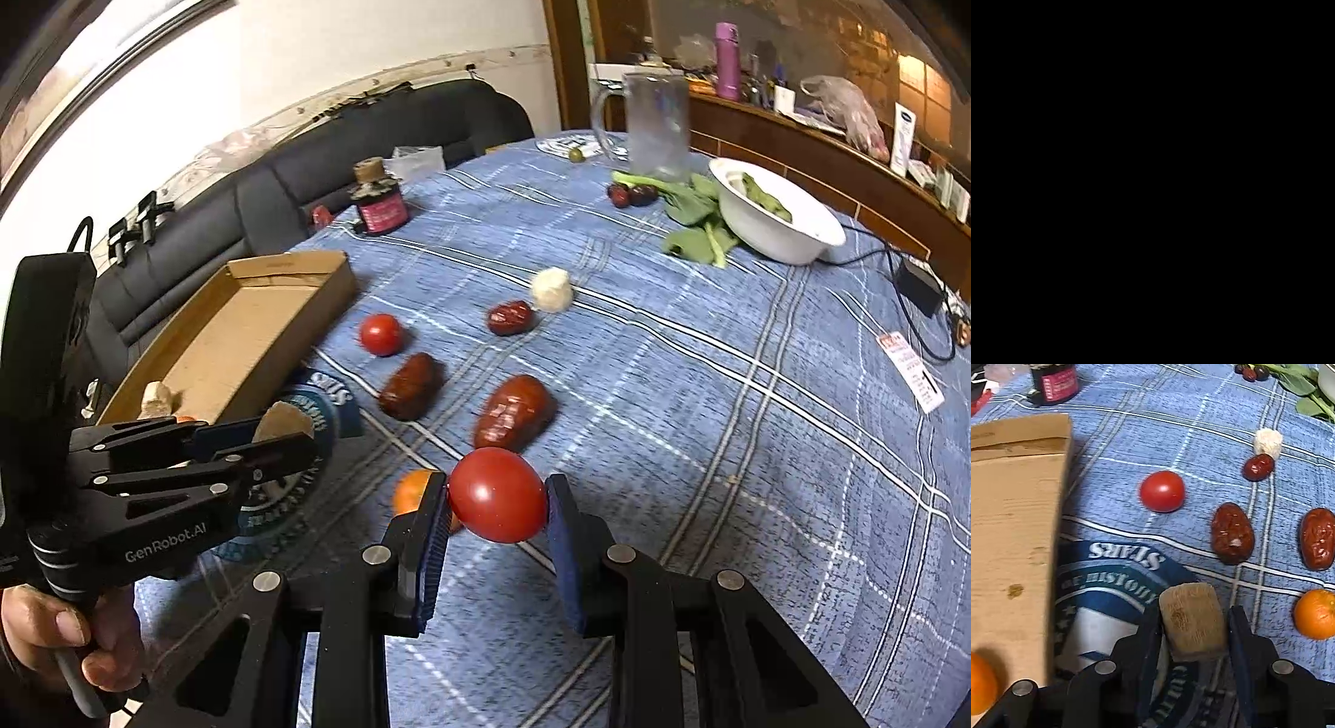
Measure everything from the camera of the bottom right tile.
- The tan root chunk at (1192, 620) or the small date at (1258, 467), which one's closer?
- the tan root chunk
